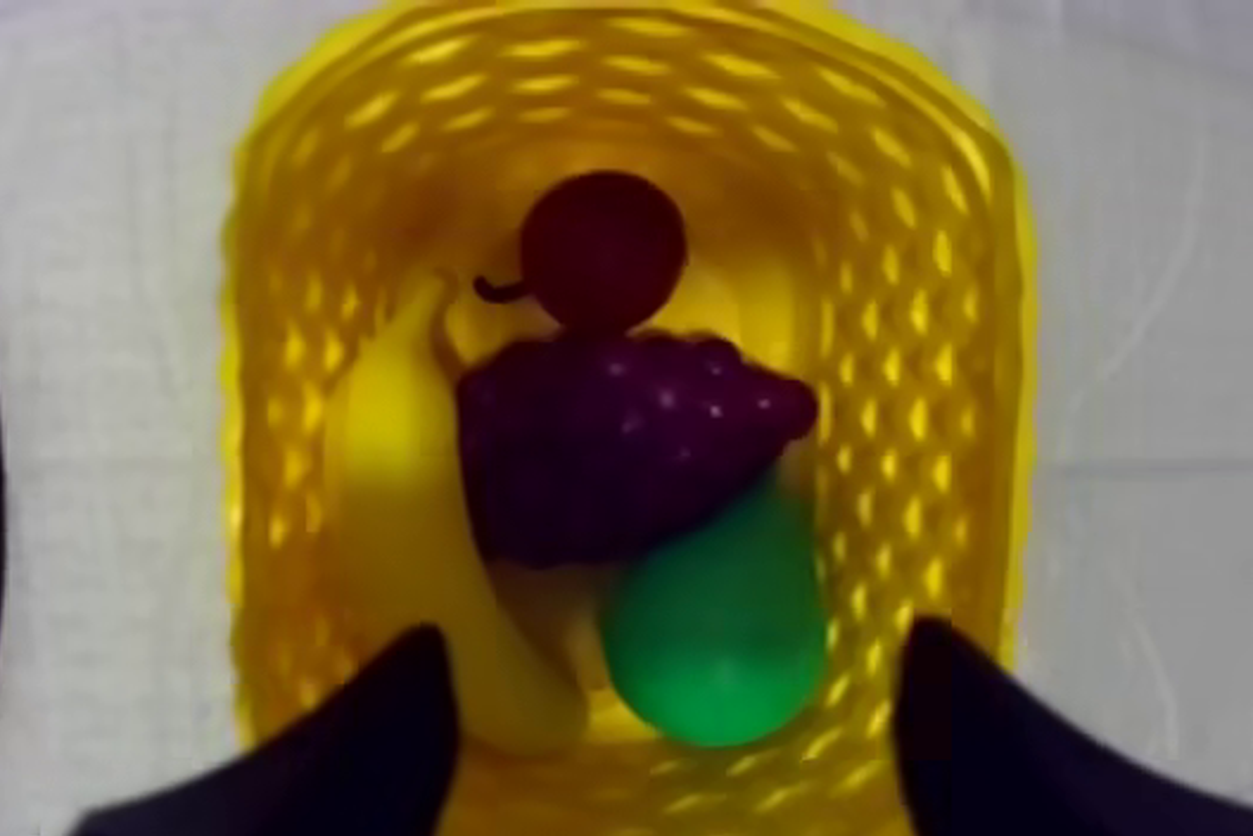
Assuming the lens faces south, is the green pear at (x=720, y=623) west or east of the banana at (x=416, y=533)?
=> west
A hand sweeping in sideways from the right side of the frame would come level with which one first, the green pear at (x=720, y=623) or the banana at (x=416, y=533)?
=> the green pear
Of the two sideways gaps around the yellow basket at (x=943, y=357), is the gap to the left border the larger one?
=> yes
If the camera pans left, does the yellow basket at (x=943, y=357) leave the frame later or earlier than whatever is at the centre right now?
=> earlier
